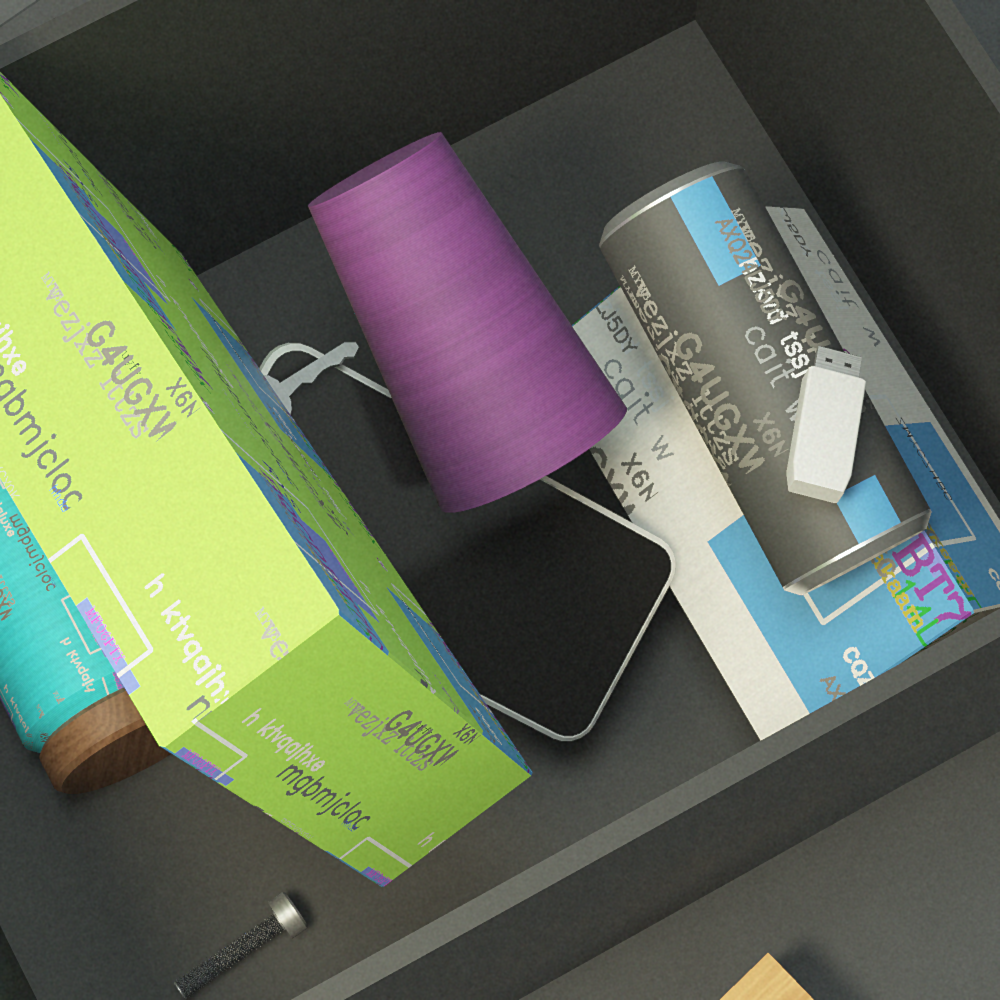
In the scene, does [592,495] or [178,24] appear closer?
[178,24]

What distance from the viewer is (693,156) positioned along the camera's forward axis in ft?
3.47

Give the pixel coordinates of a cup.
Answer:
[461, 327]

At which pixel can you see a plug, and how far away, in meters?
(826, 426), 0.855 meters

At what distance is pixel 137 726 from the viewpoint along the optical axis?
936 millimetres

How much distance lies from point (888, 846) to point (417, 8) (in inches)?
13.15

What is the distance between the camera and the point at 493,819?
3.238ft

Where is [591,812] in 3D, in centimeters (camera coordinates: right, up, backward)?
(3.2, -11.0, -98.7)

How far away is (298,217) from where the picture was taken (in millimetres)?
1047

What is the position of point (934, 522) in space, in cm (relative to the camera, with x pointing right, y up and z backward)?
(14.2, -0.7, -91.7)

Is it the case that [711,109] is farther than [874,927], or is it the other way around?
[711,109]

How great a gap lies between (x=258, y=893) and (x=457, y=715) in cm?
24.0

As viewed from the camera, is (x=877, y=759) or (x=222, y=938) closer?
(x=877, y=759)

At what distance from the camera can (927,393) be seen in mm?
1029

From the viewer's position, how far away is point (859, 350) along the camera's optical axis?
3.130 feet

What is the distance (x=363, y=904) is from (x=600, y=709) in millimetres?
111

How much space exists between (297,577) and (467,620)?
9.58 inches

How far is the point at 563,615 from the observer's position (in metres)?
0.94

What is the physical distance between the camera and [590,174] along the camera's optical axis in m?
1.06
